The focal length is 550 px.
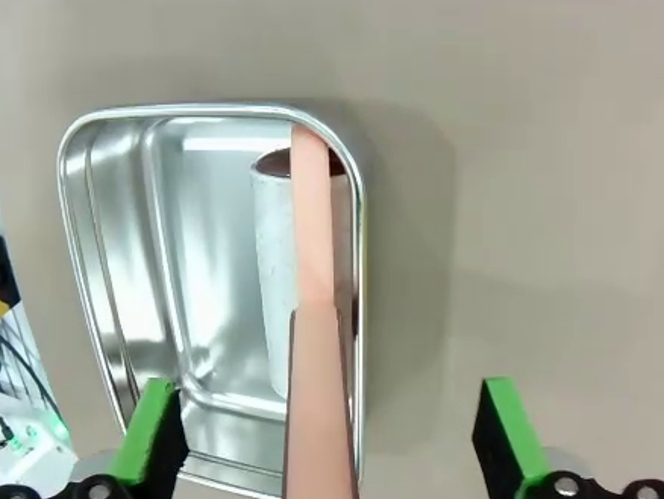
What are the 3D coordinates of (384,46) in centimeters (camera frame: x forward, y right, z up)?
(20.6, 2.0, 8.0)

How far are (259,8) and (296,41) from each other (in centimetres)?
2.2

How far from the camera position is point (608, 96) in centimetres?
18.8

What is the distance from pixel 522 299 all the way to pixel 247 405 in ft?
0.520

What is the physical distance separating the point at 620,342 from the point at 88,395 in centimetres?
32.5

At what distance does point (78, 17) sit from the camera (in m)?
0.236

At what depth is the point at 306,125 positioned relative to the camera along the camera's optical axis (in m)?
0.168

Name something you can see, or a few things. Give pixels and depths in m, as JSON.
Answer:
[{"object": "pan", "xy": [96, 264], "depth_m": 0.230}, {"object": "salmon-red handle", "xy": [314, 338], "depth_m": 0.157}]

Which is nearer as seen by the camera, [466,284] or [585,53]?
[585,53]

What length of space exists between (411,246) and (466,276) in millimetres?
27

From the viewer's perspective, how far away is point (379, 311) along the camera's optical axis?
252 mm

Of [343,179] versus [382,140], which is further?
[382,140]

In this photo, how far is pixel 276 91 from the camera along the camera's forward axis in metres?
0.225

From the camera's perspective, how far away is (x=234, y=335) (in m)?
0.282

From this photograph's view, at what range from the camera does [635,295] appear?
0.214m

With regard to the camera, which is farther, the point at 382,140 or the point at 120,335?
the point at 120,335

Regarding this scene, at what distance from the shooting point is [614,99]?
18.8 cm

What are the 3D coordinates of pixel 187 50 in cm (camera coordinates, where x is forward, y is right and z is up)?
(22.9, -6.5, 8.9)
